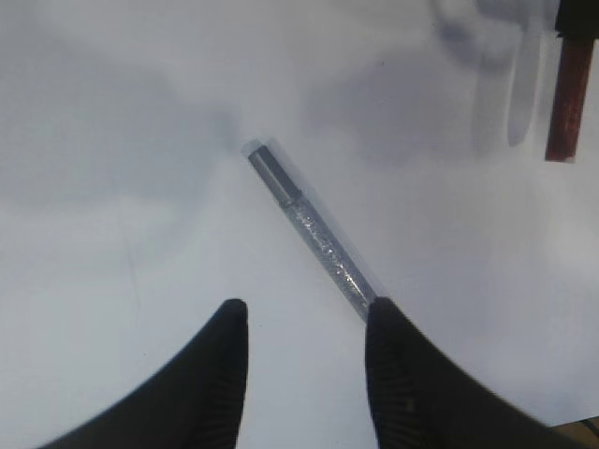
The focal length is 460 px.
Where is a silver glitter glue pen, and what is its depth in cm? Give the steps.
Position in the image: (306, 220)
Opposite edges: (303, 240), (325, 224)
Size in the image = √((325 − 303)² + (240 − 224)²) = 27 px
Physical size ≈ 1.5 cm
Distance from the camera = focal length × physical size ÷ size in the image = 460 × 1.5 ÷ 27 = 25.6 cm
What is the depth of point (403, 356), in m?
0.089
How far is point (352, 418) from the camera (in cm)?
27.1
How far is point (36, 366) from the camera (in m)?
0.237
